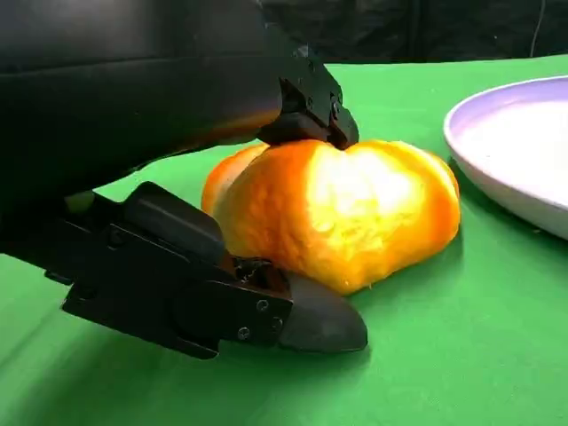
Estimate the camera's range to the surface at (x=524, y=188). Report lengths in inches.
5.1 in
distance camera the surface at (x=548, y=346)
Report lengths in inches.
3.9 in
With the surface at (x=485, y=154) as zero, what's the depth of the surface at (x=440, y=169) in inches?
-2.9 in
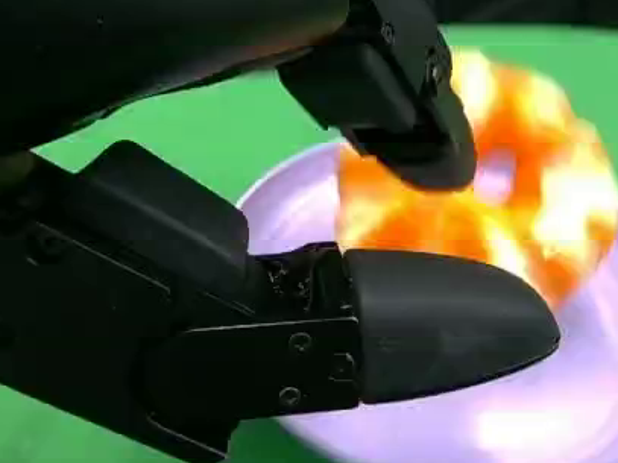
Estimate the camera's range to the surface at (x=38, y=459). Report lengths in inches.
8.0 in
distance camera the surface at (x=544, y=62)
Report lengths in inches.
18.1 in
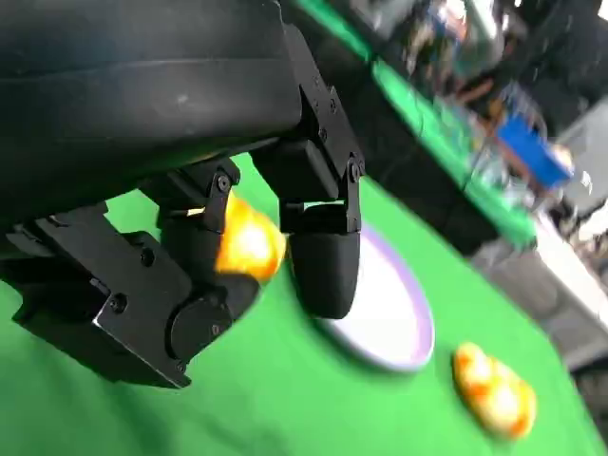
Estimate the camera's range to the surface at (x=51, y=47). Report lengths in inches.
2.0 in
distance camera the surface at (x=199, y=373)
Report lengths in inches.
9.1 in
